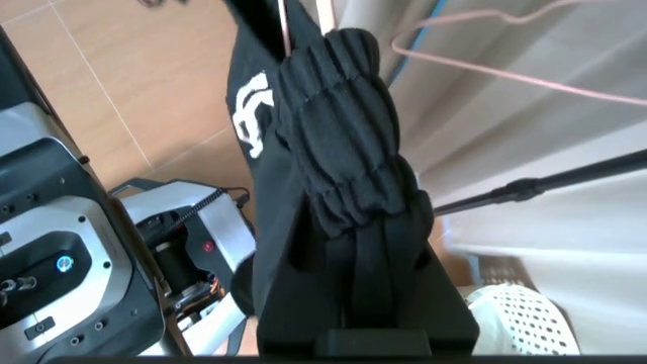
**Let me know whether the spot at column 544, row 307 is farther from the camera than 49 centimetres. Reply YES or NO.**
YES

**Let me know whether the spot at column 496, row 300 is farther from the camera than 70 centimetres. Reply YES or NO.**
YES

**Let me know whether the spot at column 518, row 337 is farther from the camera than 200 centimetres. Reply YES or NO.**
NO

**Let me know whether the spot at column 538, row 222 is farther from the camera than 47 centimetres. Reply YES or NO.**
YES

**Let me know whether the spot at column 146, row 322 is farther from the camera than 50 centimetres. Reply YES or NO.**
NO

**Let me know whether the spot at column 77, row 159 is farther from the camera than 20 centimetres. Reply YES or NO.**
YES

